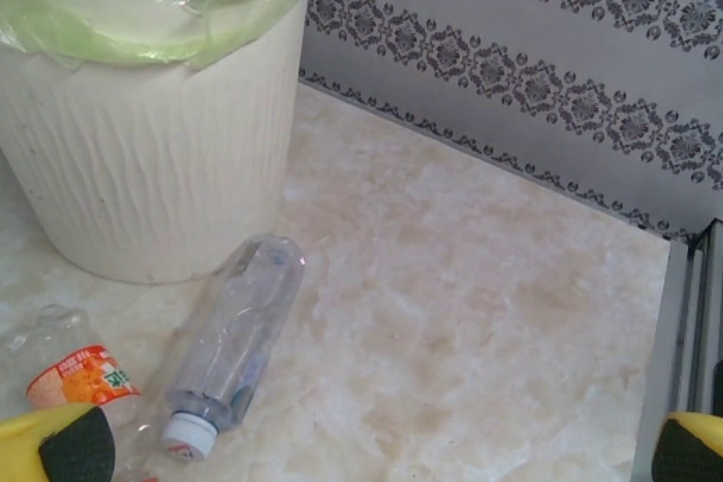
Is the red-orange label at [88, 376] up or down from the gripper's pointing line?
down
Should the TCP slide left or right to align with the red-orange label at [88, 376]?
left
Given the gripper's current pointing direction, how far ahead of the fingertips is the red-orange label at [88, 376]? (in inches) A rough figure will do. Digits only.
8
